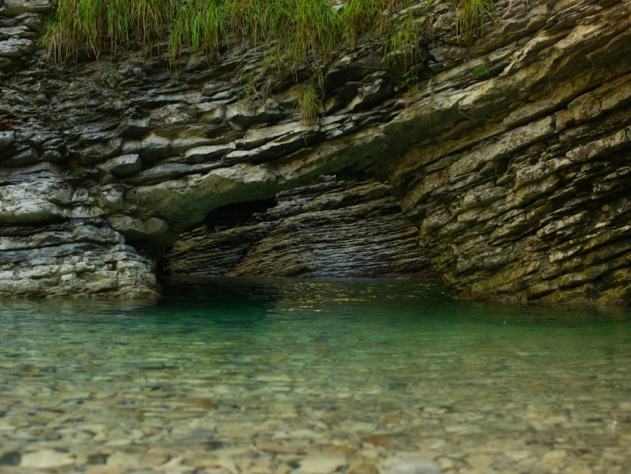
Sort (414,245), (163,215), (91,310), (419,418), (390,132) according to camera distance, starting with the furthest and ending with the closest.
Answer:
1. (414,245)
2. (163,215)
3. (390,132)
4. (91,310)
5. (419,418)

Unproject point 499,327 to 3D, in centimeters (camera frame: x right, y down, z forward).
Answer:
(190, 93, 511)

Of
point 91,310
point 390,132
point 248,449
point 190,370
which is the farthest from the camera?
point 390,132

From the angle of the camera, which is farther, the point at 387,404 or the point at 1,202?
the point at 1,202

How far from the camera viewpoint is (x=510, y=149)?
7.30 metres

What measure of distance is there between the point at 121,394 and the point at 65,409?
0.97 feet

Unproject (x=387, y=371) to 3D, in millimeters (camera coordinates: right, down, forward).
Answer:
(448, 842, 3096)

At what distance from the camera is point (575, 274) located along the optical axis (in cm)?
733

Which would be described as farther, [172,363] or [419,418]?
[172,363]

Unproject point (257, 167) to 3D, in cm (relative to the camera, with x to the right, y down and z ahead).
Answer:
(-96, -116, 824)

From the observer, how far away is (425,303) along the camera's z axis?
786cm

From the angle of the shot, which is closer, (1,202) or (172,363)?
(172,363)

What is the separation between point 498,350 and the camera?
3.80 meters

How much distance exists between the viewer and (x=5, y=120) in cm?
803

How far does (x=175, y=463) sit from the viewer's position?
1.78 metres

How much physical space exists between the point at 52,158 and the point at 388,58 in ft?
18.7

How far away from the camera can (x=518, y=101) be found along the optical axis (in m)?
7.10

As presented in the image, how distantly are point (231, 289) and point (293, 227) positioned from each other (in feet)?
16.6

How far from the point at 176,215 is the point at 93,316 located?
379 cm

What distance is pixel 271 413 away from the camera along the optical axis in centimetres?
230

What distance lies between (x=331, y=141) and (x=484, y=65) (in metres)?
2.52

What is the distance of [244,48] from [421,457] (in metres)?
7.45

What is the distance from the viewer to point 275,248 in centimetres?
1559
